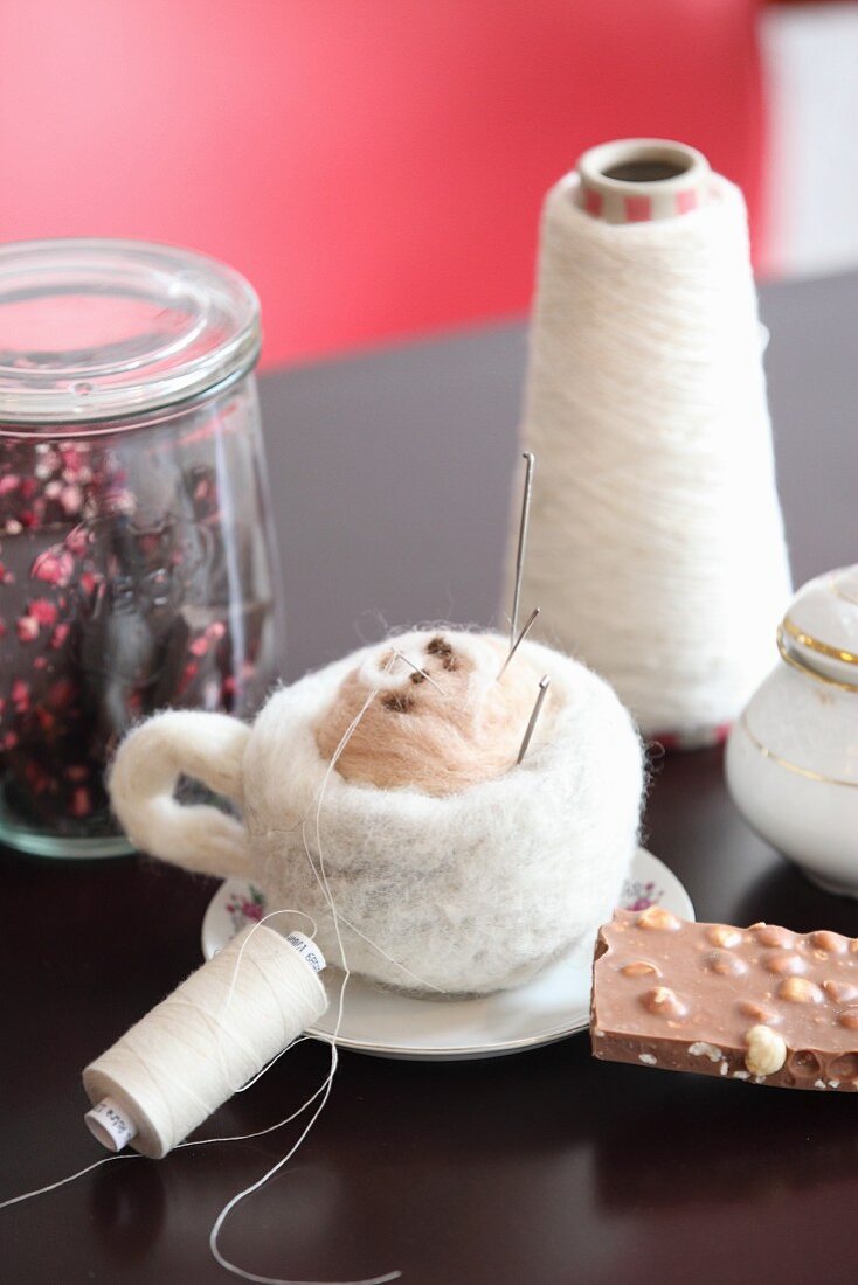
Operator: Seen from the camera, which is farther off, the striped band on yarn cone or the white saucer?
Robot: the striped band on yarn cone
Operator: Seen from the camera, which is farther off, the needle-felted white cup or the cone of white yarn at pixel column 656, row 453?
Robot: the cone of white yarn
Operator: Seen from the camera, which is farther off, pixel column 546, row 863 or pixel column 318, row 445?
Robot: pixel column 318, row 445
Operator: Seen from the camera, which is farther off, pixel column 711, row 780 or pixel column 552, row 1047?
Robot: pixel column 711, row 780
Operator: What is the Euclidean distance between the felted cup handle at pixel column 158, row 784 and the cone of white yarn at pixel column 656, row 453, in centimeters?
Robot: 19.8 cm
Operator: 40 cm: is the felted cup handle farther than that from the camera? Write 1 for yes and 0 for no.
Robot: 1
